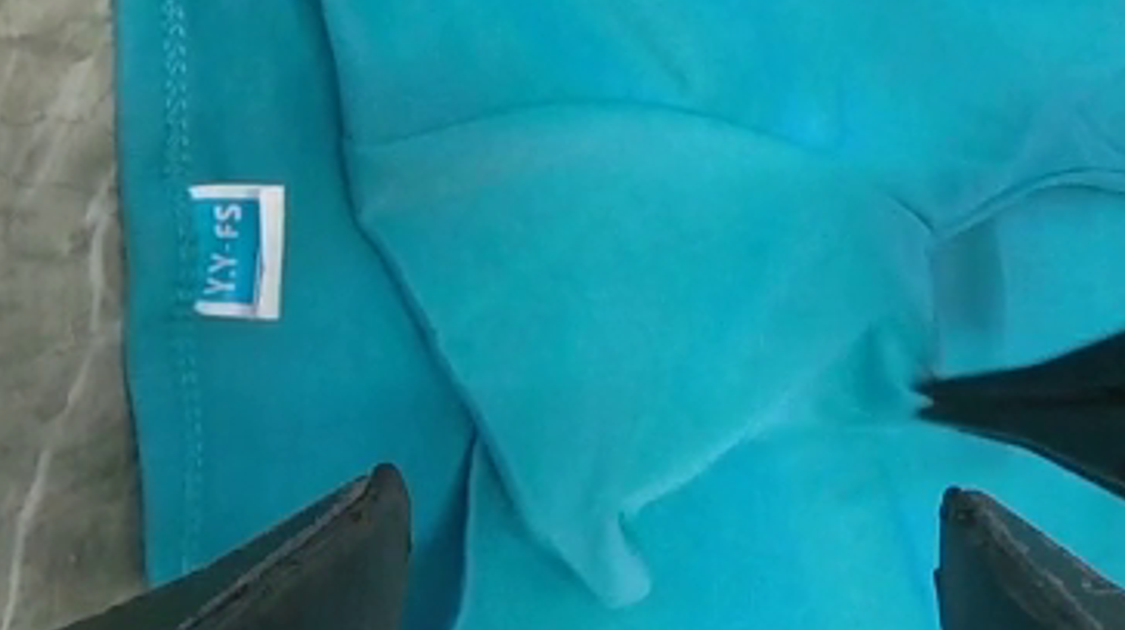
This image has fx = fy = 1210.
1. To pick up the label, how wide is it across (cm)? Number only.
1.5
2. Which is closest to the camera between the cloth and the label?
label
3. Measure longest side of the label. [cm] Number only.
2.5
